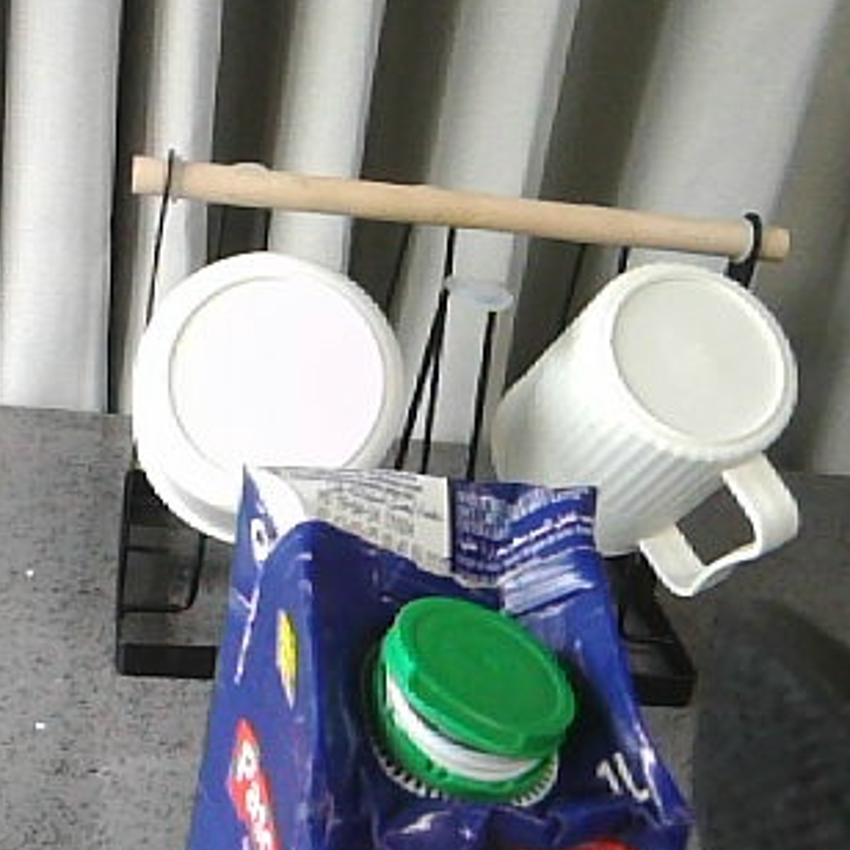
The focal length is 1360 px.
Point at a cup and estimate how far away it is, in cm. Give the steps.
Pixel: (658, 401)
Edges: (560, 335), (795, 513)
Apparent span = sqrt((795 - 560)**2 + (513 - 335)**2) = 295 px
Real span ~ 9.8 cm
Depth = focal length * real span / apparent span = 1360 * 9.8 / 295 = 45.2 cm
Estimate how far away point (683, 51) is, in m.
0.652
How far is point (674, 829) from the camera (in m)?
0.195
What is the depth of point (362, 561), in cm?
22.3
